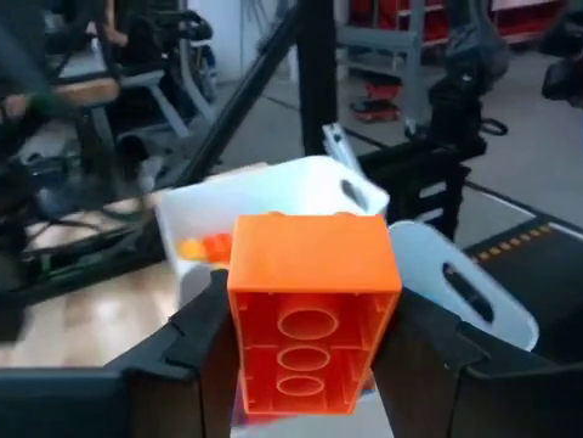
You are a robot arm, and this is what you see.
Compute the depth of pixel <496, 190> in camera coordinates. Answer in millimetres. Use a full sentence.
Measured from the camera, pixel <496, 190> is 2021 mm away.
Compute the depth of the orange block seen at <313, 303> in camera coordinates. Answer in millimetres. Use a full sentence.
Measured from the camera, the orange block seen at <313, 303> is 80 mm away.
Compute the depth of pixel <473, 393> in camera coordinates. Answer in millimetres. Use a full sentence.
Measured from the camera, pixel <473, 393> is 57 mm away.
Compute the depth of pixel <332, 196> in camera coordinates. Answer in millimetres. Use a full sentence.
Measured from the camera, pixel <332, 196> is 420 mm away.
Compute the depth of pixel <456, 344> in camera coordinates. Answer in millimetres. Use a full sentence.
Measured from the camera, pixel <456, 344> is 67 mm away.
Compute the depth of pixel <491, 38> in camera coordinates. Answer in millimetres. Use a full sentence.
Measured from the camera, pixel <491, 38> is 548 mm away.
